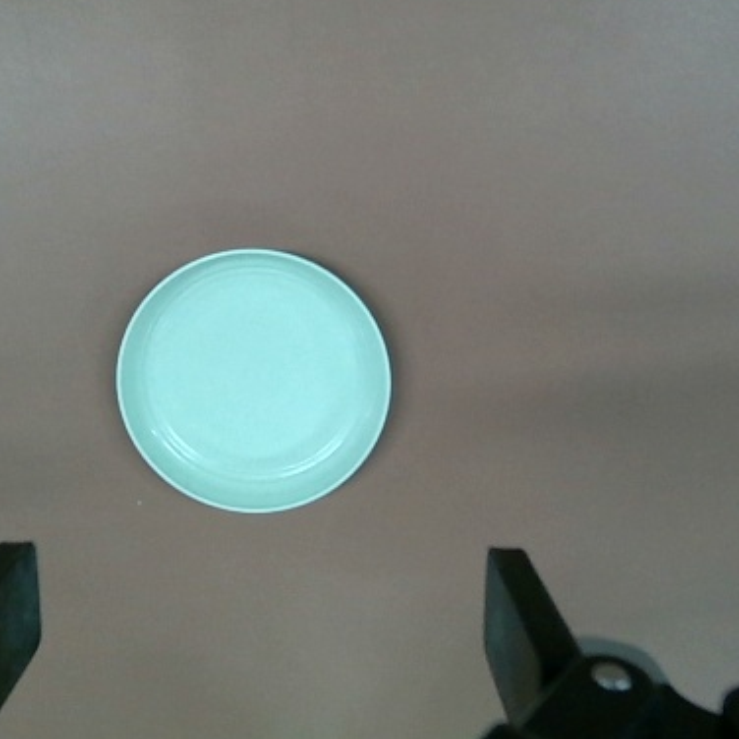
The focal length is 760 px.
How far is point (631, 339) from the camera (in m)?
0.563
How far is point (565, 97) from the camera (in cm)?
53.2
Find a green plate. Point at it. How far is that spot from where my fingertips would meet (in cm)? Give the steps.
Where the fingertips would meet: pixel (269, 565), depth ~ 16.4 cm
Green plate: pixel (250, 358), depth ~ 56.9 cm
Ahead = object depth - fingertip depth = 56.9 - 16.4 = 40.5 cm
Right of the fingertips ~ -4.1 cm
Down from the fingertips ~ -0.7 cm
Straight-line distance = sqrt(ahead**2 + right**2 + down**2) = sqrt(40.5**2 + (-4.1)**2 + (-0.7)**2) = 40.7 cm
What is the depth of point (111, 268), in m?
0.564
